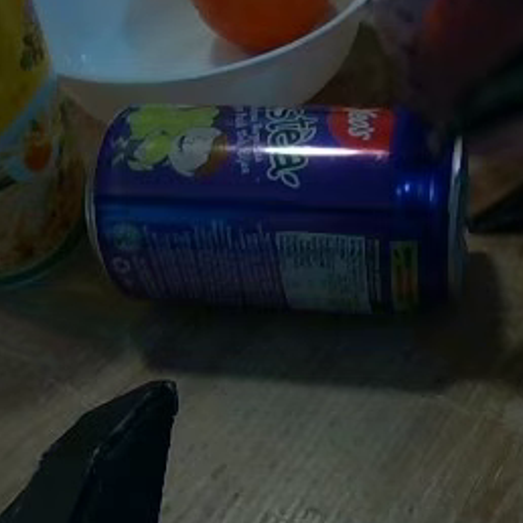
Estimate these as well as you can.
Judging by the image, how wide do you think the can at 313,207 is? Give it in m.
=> 0.06
